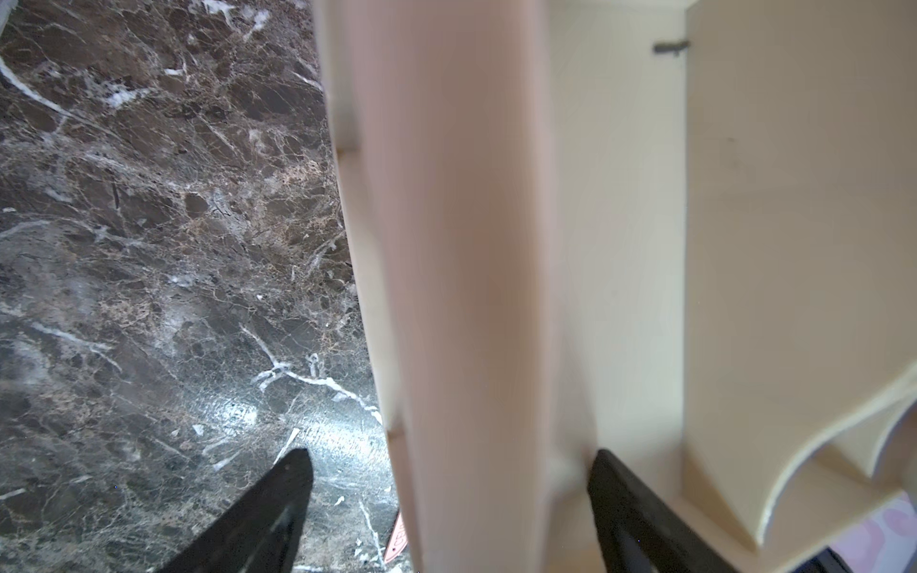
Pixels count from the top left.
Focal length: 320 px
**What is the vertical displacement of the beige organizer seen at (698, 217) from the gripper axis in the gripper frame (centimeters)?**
6.3 up

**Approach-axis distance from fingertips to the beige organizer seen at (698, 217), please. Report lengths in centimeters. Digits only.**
2.6

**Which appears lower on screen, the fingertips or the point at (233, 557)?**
the point at (233, 557)

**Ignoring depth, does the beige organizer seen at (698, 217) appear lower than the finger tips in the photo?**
no

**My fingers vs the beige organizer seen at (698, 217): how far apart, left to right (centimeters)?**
7.1 right

